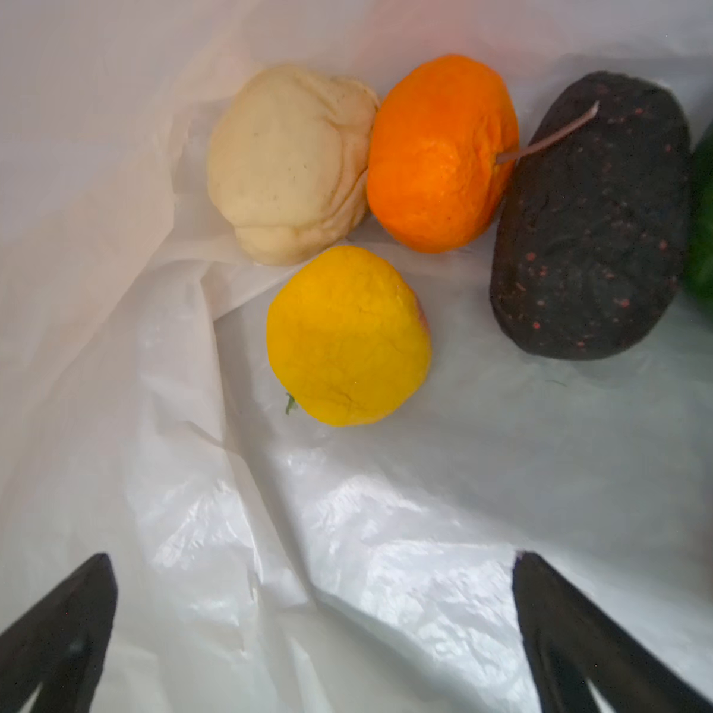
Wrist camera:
In this view, are the fingertips located to the left of the black speckled fruit at pixel (x=593, y=229)?
yes
Horizontal position check: is the orange fruit at pixel (x=447, y=114) right or left of the black speckled fruit at pixel (x=593, y=229) in the image?
left
Which way does the orange fruit at pixel (x=447, y=114) have to go in the picture to reach the black speckled fruit at pixel (x=593, y=229)? Up or down?
down
